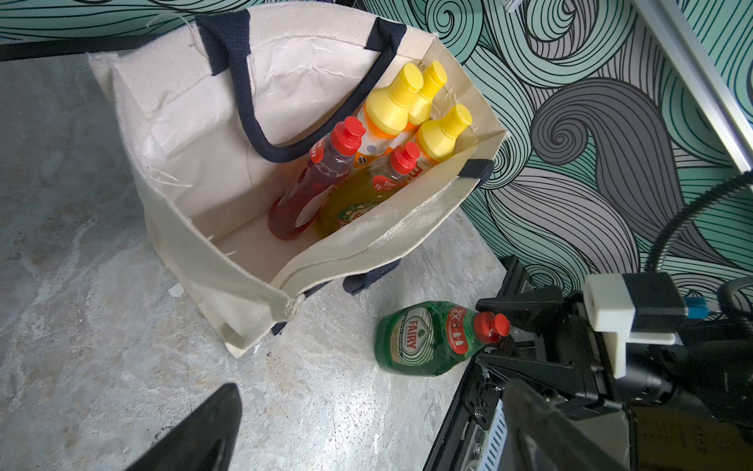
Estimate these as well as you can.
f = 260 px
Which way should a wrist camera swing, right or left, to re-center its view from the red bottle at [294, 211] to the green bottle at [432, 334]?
right
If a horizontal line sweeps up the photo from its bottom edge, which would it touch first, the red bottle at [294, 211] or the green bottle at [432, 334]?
the green bottle
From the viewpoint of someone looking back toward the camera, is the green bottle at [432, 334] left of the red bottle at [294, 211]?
yes
